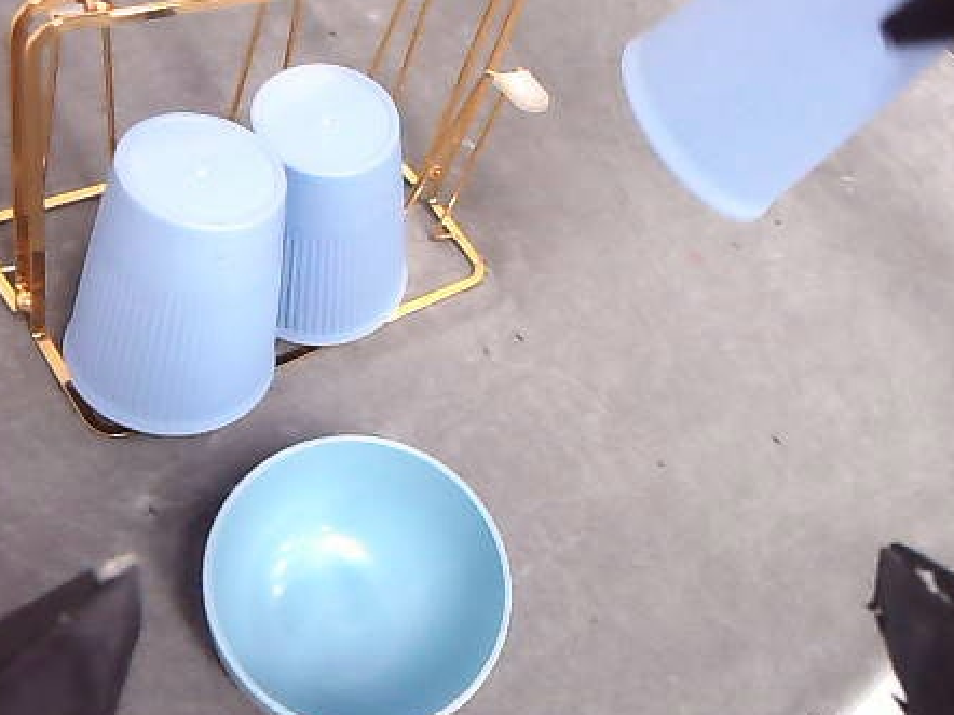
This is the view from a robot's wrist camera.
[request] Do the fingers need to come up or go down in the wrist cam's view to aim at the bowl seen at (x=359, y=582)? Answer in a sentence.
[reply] Go down to aim at the bowl seen at (x=359, y=582).
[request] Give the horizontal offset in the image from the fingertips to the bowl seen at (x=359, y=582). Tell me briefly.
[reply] 6.6 cm to the left, approximately.
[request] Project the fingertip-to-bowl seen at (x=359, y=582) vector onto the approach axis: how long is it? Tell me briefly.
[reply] The bowl seen at (x=359, y=582): 25.6 cm.
